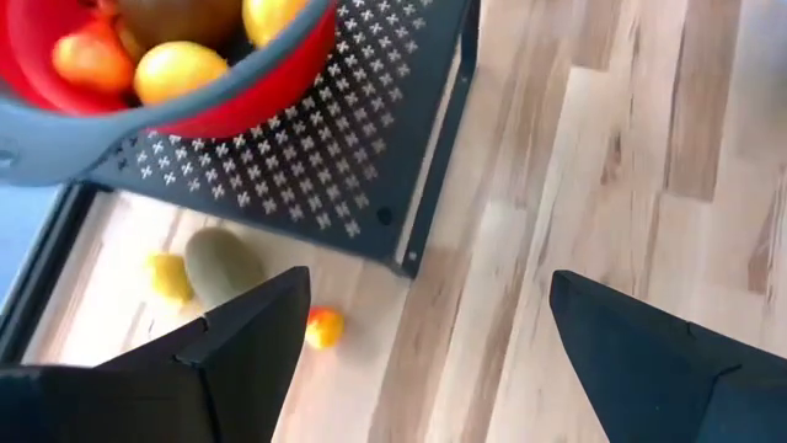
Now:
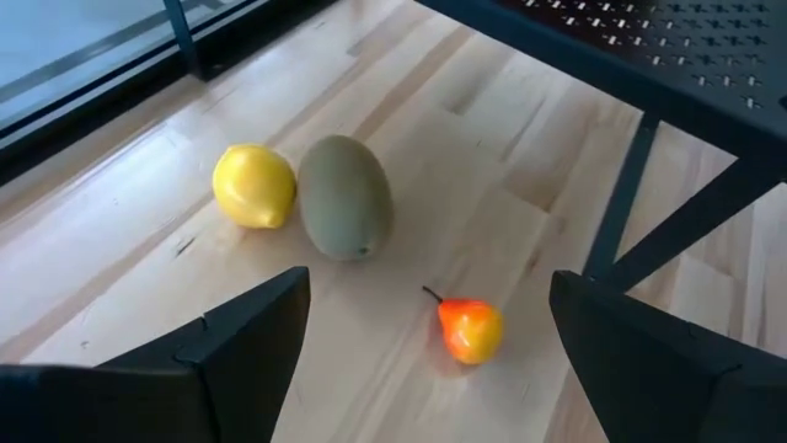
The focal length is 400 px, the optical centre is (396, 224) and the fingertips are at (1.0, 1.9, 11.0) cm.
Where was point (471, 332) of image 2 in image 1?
[316, 333]
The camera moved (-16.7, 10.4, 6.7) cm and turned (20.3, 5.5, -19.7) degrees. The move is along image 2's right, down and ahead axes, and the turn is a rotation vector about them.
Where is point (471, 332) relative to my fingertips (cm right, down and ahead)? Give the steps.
In image 1: (316, 333)
Lens distortion: small
With the camera's turn undone = (316, 333) rotated by (-20.3, -5.5, 19.7) degrees = (192, 462)
Disparity in x = 192 - 471 = -279 px
Pixels from centre = 192 - 396 = -204 px
Depth = (focal length × move right - pixels from centre × move ahead) / disparity = (400 × (-16.7) - (-204) × 6.7) / (-279) = (-6680 - (-1366.8)) / (-279) = -5313.2 / (-279) = 19.0 cm
Right of the camera = (x - centre x) × depth / focal length = (471 - 396) × 19.0 / 400 = 3.6 cm
Down from the camera = (y - centre y) × depth / focal length = (332 - 224) × 19.0 / 400 = 5.1 cm
Offset = (right, down, depth) - fingertips = (3.6, 5.1, 19.0) - (1.0, 1.9, 11.0) = (2.6, 3.2, 8.0) cm
Between the fingers? no
